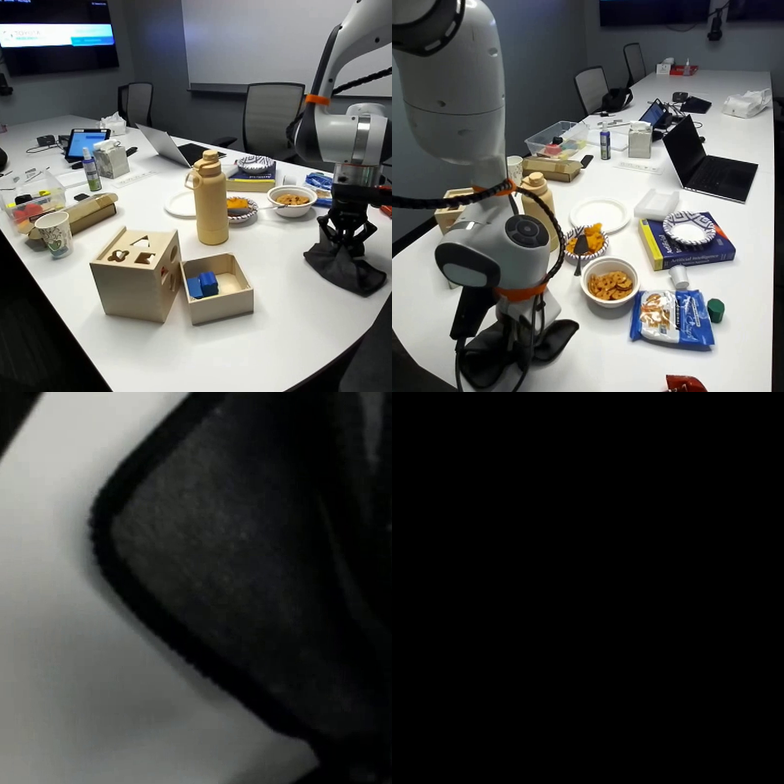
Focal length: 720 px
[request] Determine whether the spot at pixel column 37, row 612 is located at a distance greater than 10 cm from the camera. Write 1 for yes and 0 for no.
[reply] 1
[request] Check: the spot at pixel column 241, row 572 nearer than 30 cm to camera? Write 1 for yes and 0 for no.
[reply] 1
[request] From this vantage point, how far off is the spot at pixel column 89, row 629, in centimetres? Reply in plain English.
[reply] 18.3 cm.
